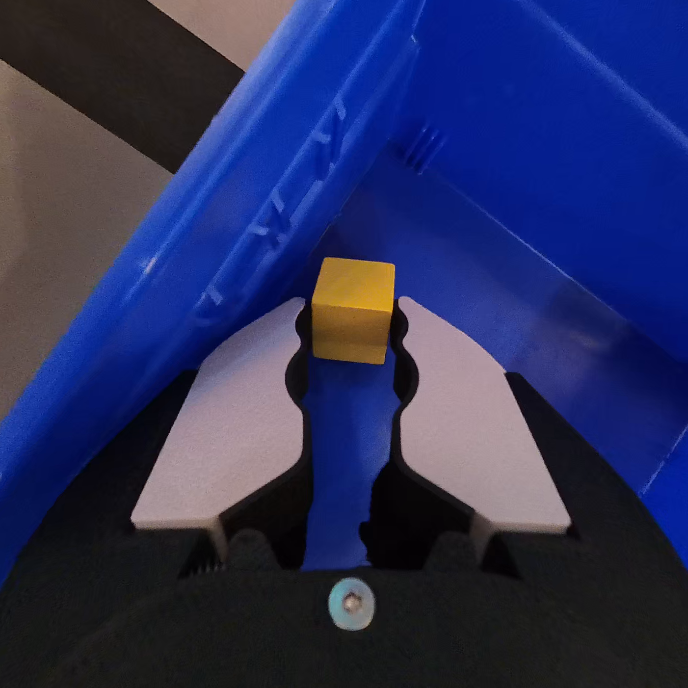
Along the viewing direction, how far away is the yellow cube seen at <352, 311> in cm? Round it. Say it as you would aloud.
Twelve centimetres.
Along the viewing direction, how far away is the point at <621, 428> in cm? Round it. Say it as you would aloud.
Eighteen centimetres.
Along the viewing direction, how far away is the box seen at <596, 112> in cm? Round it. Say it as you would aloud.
Nine centimetres.
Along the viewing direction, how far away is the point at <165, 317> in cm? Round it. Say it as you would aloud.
Seven centimetres.
